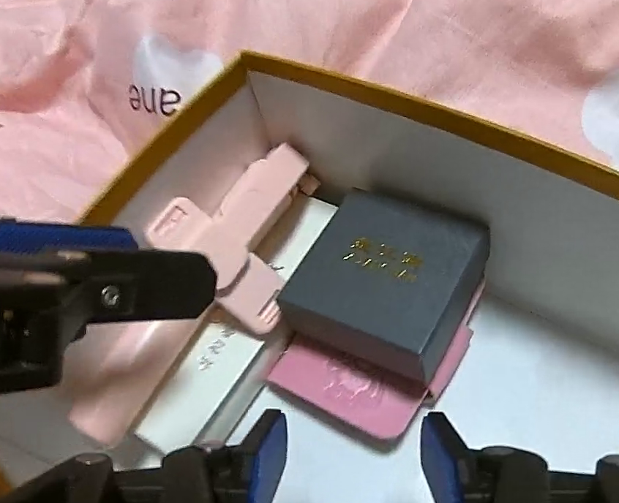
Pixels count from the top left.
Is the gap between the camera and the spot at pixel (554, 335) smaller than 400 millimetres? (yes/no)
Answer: Yes.
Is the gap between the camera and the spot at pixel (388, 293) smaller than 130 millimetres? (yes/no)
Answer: No.
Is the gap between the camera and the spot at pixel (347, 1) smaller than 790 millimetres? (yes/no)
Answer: Yes.
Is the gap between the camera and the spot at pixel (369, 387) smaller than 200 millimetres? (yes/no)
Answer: No.
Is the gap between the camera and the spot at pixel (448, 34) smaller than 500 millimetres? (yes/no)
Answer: Yes.
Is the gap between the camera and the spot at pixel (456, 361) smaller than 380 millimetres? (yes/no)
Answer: Yes.
